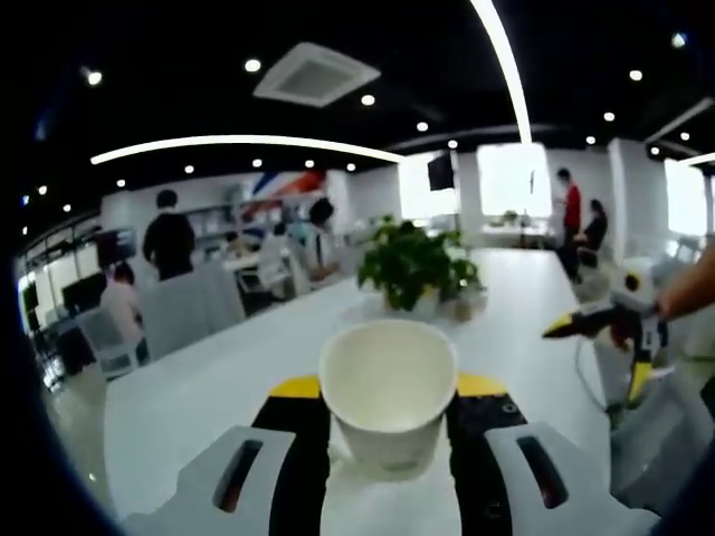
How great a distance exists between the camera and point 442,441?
1.022 ft

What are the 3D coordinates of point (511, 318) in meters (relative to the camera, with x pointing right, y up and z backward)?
(0.418, -0.144, -0.680)

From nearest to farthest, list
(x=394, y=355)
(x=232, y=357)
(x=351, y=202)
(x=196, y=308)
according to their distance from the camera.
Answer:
1. (x=394, y=355)
2. (x=232, y=357)
3. (x=196, y=308)
4. (x=351, y=202)

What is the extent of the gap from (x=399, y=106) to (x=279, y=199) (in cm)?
347.0

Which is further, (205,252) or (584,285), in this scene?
(205,252)

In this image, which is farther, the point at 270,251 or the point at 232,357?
the point at 270,251

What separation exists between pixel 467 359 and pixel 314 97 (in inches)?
106.40

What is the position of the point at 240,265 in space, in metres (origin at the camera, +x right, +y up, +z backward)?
(-1.674, 0.107, -2.489)

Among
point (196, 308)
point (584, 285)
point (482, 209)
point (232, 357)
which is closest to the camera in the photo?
point (232, 357)

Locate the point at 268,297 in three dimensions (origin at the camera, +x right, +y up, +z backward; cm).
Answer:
(-141.6, -29.4, -275.6)

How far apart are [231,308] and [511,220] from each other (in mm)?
4250

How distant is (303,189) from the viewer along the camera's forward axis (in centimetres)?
568.3

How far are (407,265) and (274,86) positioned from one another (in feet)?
7.275

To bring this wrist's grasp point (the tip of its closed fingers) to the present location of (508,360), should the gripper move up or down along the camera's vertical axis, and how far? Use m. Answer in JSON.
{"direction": "down", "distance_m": 0.156}

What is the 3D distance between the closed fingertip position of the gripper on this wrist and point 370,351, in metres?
0.016

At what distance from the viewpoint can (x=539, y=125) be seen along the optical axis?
3.140 metres

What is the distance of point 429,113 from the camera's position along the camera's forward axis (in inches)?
141.15

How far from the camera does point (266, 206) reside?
486.3 centimetres

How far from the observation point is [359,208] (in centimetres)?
708.3

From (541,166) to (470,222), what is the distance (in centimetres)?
227.5

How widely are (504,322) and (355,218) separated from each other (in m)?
6.913

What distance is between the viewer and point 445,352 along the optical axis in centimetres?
10.2

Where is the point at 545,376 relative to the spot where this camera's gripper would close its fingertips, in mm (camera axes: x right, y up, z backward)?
(364, -175, -273)

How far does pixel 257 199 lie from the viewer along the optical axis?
468.0 cm

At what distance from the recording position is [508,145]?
4345mm

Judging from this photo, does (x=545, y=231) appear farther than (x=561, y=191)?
No

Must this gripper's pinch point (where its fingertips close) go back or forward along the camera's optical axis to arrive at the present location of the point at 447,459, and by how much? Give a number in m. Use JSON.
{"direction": "forward", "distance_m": 0.152}
